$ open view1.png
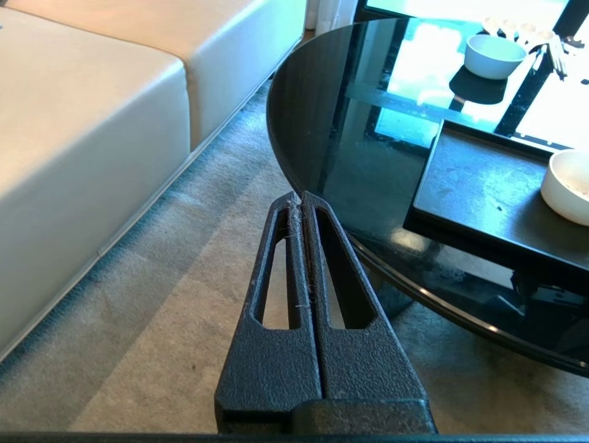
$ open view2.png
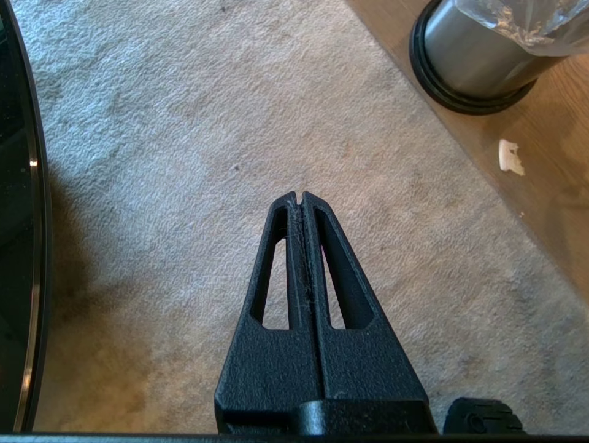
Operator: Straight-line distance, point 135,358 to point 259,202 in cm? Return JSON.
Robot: {"estimate_cm": 31.9}
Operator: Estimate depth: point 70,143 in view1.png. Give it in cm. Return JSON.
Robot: {"estimate_cm": 62.0}
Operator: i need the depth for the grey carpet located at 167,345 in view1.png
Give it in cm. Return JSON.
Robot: {"estimate_cm": 83.9}
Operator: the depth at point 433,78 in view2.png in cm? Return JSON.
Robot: {"estimate_cm": 70.4}
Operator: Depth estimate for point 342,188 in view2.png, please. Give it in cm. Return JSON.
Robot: {"estimate_cm": 68.6}
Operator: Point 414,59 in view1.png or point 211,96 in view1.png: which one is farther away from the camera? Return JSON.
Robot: {"estimate": "point 211,96 in view1.png"}
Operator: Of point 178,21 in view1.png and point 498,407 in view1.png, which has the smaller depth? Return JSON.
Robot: {"estimate": "point 498,407 in view1.png"}
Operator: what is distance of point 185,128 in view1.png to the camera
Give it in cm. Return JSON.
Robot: {"estimate_cm": 100.4}
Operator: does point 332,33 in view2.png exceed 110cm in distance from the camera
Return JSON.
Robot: {"estimate": false}
